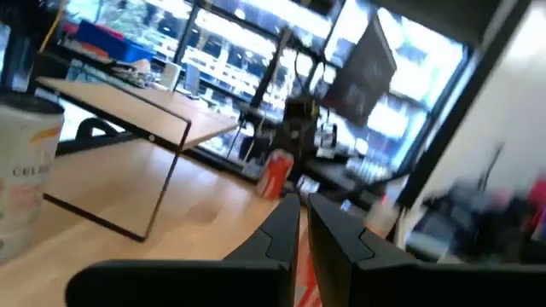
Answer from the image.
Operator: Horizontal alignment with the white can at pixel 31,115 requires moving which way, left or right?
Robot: Left.
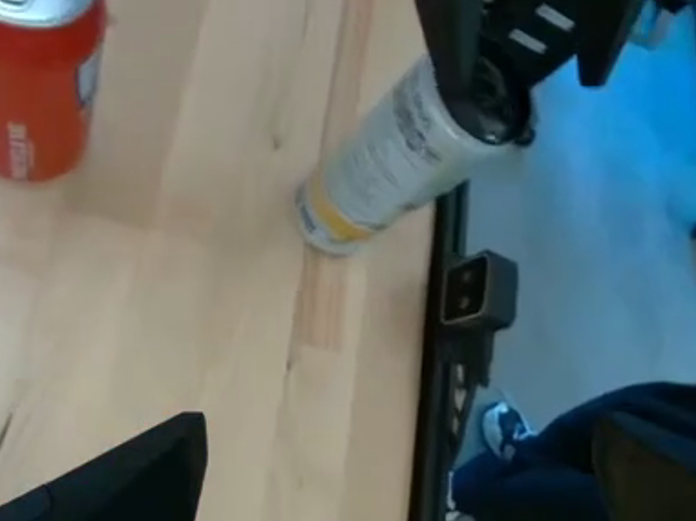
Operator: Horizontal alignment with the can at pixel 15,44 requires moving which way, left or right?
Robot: Left.
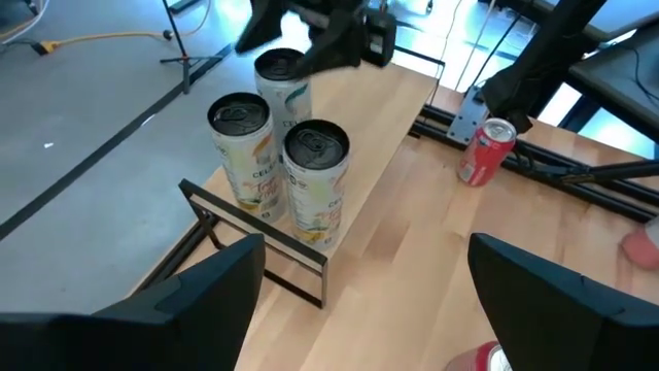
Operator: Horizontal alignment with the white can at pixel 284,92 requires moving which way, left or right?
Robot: Left.
